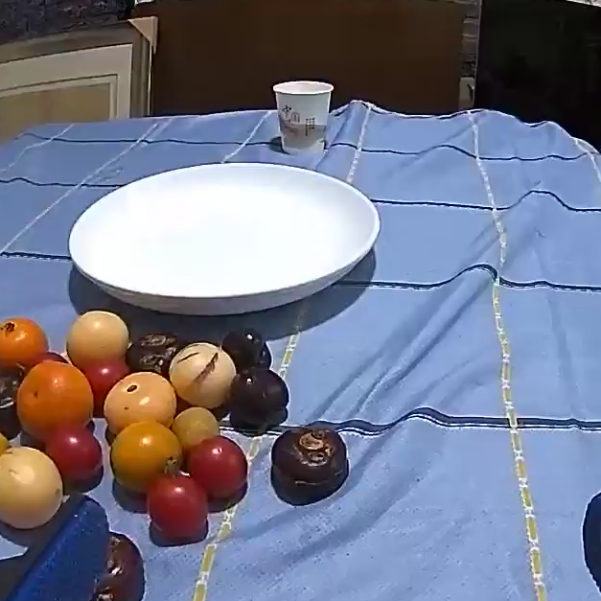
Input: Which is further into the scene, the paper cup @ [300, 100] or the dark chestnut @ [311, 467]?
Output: the paper cup
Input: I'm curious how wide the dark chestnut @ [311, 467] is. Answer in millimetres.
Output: 39 millimetres
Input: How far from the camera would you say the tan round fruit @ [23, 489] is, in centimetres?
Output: 24.4 centimetres
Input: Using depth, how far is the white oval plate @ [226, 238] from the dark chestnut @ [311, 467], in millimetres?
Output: 282 millimetres
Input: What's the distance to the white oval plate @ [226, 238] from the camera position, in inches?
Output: 20.0 inches
